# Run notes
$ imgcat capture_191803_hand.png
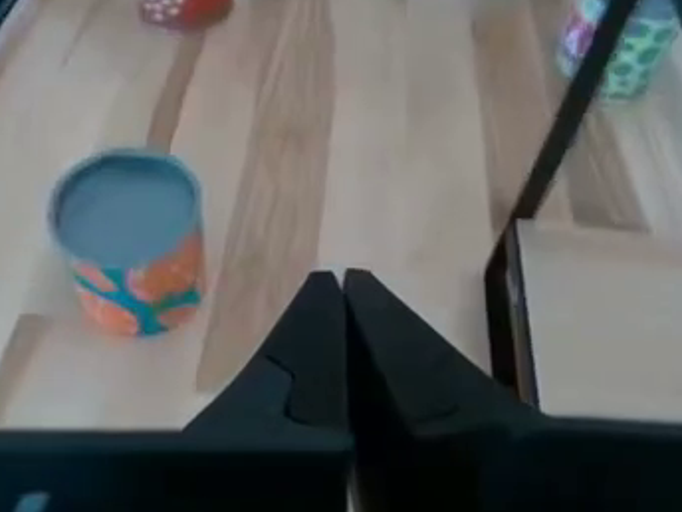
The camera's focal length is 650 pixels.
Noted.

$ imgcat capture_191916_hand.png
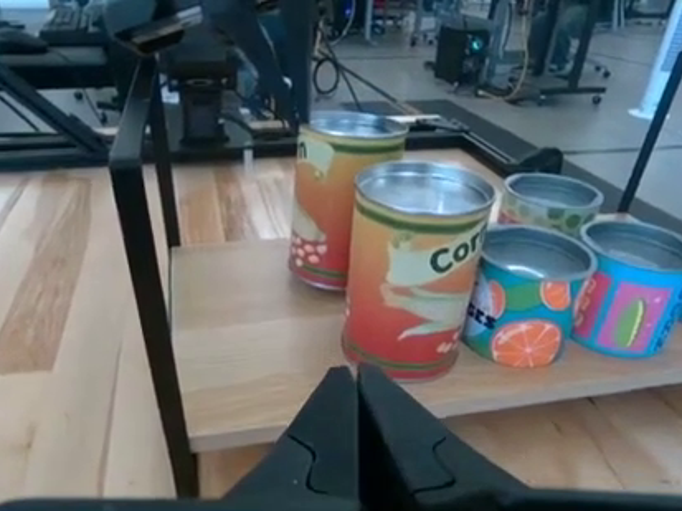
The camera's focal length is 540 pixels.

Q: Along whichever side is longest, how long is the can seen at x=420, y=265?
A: approx. 11.6cm
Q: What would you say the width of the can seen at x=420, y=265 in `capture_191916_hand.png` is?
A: approx. 6.5cm
